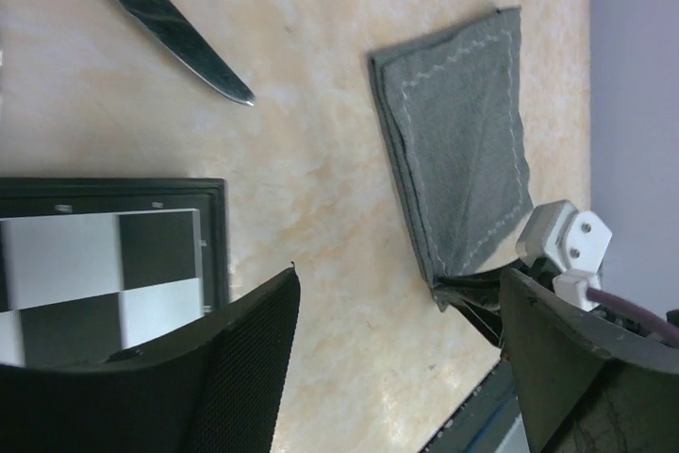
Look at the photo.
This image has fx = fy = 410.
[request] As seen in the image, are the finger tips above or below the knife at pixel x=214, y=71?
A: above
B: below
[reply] B
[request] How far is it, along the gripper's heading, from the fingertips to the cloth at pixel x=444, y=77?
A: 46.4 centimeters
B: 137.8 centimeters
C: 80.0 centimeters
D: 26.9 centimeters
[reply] D
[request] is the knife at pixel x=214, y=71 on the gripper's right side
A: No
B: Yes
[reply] A
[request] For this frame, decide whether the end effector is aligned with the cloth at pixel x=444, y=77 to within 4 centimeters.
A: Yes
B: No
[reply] B
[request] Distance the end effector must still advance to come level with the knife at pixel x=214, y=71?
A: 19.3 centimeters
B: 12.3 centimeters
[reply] B
